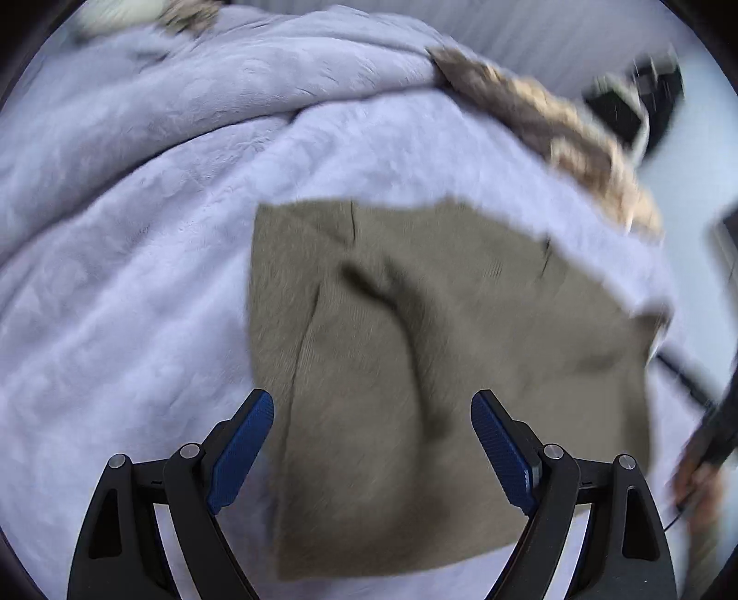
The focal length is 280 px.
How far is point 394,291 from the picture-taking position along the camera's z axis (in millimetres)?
167

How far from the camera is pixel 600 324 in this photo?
0.740 feet

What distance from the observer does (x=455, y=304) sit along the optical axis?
0.574 ft

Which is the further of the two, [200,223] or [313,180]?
[313,180]

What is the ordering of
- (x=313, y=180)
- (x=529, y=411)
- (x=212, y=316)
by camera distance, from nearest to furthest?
1. (x=212, y=316)
2. (x=529, y=411)
3. (x=313, y=180)

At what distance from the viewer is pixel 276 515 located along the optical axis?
0.354 ft

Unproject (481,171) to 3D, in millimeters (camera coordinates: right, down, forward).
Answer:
(115, -149, 253)

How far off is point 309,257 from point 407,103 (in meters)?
0.275

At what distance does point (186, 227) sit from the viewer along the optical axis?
0.505ft

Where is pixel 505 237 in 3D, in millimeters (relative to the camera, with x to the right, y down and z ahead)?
(118, -68, 224)

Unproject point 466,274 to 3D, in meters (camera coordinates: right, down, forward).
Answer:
(0.068, -0.029, 0.194)

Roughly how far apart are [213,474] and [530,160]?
45.8 centimetres

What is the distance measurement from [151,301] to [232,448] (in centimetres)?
11.1

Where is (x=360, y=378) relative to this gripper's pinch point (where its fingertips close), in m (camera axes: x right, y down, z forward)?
(-0.005, -0.002, 0.013)

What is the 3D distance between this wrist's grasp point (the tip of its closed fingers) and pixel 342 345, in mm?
29

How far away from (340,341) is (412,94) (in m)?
0.364

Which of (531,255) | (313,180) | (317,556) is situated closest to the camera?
(317,556)

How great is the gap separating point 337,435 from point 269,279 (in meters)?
0.088

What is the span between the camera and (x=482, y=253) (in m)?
0.207

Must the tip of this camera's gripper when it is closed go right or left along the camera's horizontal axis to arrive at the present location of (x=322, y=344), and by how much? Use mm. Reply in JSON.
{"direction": "left", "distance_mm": 25}

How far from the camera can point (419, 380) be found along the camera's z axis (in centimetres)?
15.2

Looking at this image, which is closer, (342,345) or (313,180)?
(342,345)

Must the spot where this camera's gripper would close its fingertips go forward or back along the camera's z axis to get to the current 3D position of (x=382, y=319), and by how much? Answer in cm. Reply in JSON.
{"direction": "forward", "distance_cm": 3.0}

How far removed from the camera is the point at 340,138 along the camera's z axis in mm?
217

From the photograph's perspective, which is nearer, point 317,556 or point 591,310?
point 317,556

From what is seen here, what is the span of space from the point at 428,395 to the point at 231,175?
20.3cm

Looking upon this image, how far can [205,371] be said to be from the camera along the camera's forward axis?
128mm
